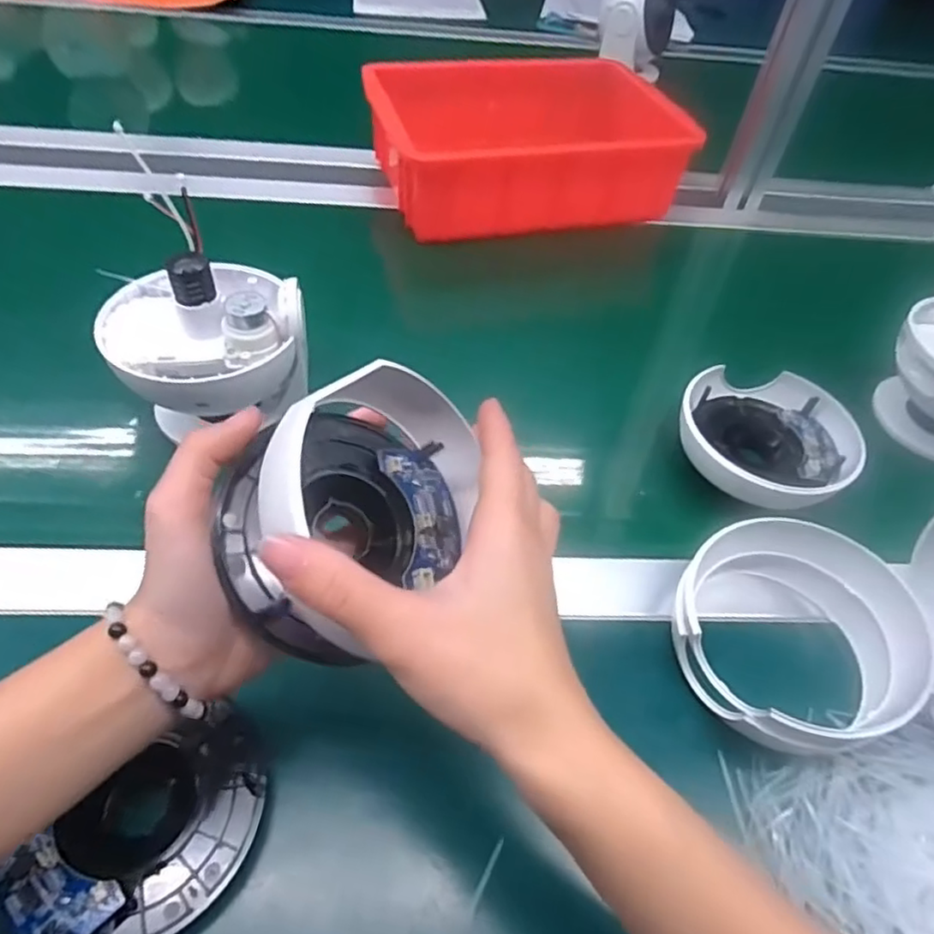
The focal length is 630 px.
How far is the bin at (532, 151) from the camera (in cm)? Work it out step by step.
Edges: (374, 149), (706, 140)
Real size ~ 33.7 cm
Size in pixels = sqrt((706 - 374)**2 + (149 - 140)**2) = 332 px
Distance = focal length * real size / size in pixels = 630 * 33.7 / 332 = 63.9 cm
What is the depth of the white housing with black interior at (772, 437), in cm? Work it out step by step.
Edges: (679, 439), (864, 439)
Real size ~ 13.1 cm
Size in pixels = 864 - 679 = 185 px
Distance = focal length * real size / size in pixels = 630 * 13.1 / 185 = 44.6 cm
